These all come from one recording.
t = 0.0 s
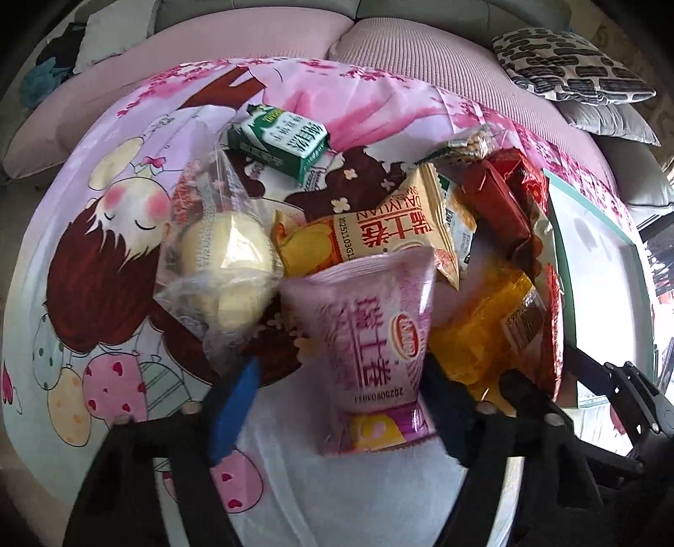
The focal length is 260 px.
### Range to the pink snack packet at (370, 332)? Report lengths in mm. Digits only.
94

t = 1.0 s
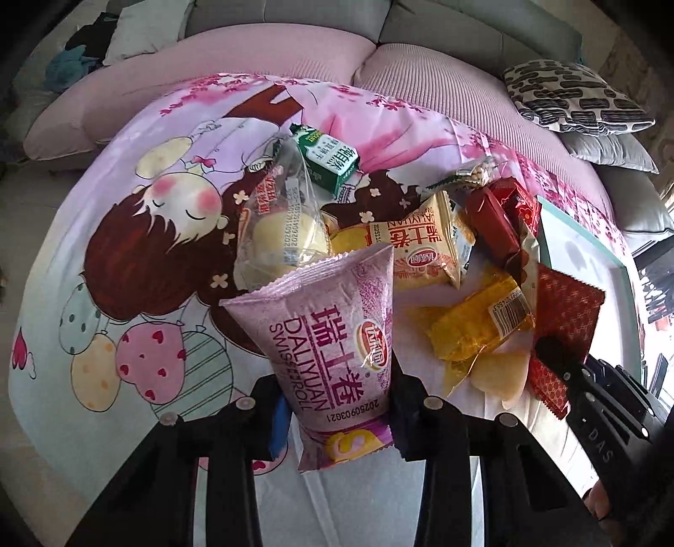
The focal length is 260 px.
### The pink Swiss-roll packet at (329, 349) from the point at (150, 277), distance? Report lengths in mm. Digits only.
167

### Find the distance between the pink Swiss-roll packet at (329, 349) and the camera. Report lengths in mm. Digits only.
79

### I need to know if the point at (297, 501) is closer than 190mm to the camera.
Yep.

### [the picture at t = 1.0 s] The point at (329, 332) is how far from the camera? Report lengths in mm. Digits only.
79

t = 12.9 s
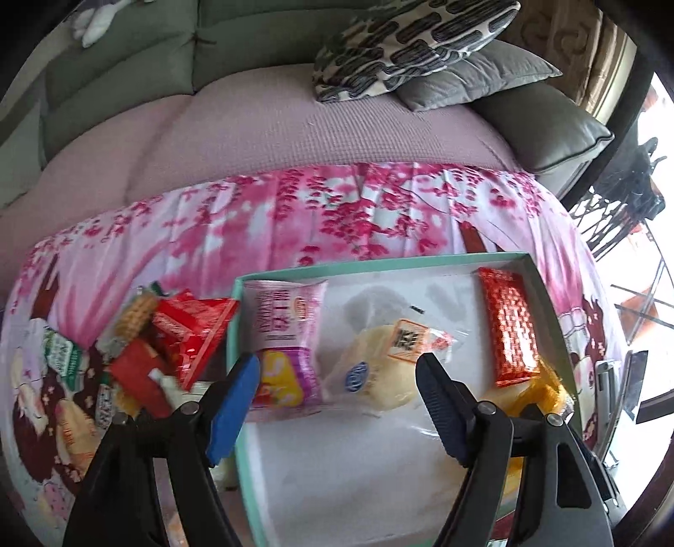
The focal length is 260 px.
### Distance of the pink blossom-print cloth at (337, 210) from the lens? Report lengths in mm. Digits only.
266

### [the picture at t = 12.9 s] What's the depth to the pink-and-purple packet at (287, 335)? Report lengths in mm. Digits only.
162

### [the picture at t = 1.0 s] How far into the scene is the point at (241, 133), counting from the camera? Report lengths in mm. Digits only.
221

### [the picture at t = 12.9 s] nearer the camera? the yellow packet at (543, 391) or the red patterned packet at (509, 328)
yellow packet

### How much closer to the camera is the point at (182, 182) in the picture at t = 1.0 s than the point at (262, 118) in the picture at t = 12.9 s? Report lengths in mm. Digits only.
151

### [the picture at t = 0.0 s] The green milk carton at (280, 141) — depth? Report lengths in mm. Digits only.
155

